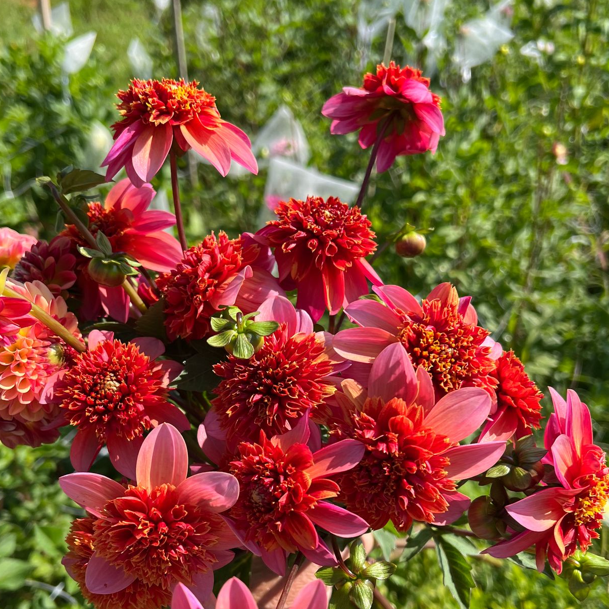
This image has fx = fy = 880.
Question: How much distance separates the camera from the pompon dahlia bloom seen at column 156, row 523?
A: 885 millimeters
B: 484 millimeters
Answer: B

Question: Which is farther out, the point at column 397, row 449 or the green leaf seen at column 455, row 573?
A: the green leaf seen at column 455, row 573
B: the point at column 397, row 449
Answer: A

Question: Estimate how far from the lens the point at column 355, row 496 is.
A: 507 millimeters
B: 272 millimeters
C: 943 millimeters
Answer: A

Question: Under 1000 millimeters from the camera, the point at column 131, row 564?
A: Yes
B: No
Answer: A

